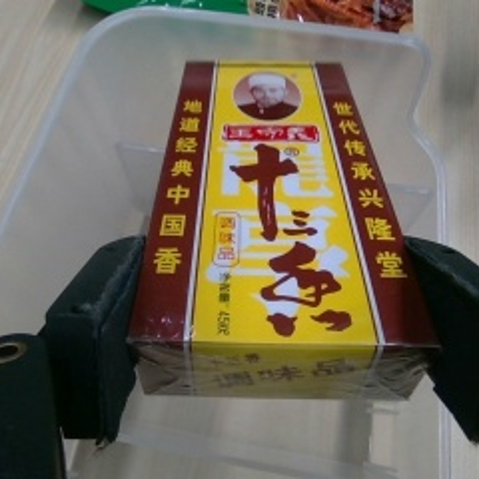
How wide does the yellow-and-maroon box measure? ~5 cm
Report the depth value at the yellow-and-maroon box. ~8 cm
